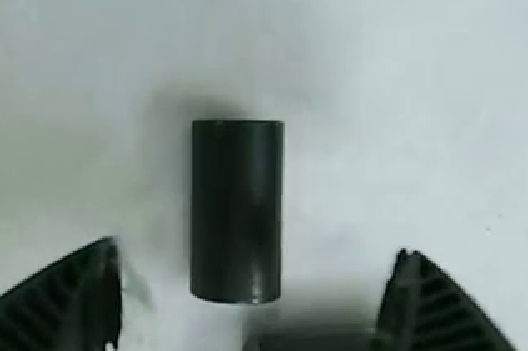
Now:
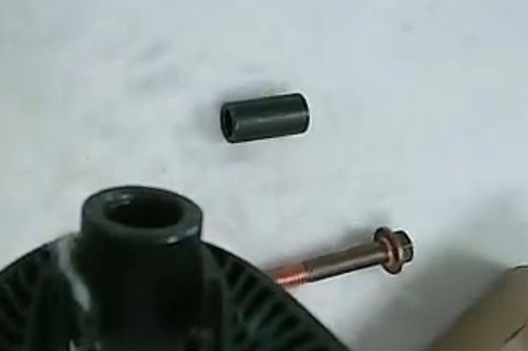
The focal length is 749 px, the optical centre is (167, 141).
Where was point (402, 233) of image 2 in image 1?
out of view
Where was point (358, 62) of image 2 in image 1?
out of view
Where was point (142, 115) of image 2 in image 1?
hidden
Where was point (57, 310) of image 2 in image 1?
on the gripper
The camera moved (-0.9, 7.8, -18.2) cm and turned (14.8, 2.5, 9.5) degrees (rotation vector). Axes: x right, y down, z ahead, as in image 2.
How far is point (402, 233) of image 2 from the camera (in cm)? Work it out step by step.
Match in image 1: out of view, so can't triangulate
Estimated depth ~ 30.9 cm
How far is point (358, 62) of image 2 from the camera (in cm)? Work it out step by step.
Match in image 1: out of view, so can't triangulate
Estimated depth ~ 34.1 cm
